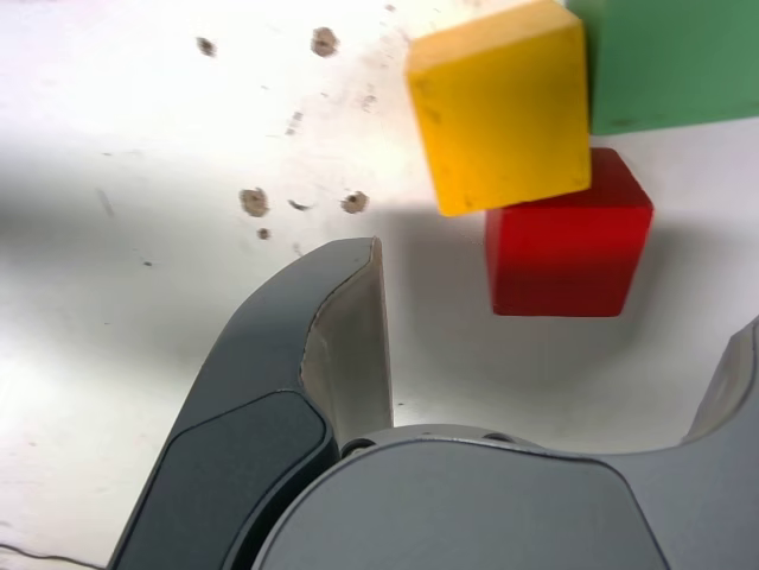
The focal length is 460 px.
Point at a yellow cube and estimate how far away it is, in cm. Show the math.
Location: (496, 82)
Edges: (420, 126), (586, 89)
Apparent size = √((586 - 420)² + (126 - 89)²) = 170 px
Physical size ≈ 3.9 cm
Distance = focal length × physical size / apparent size = 460 × 3.9 / 170 = 10.6 cm
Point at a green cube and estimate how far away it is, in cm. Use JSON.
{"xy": [673, 62], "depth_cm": 10.1}
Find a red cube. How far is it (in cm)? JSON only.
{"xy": [562, 254], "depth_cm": 13.2}
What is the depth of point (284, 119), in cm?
15.9
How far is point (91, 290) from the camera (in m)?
0.221
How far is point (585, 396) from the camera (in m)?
0.228
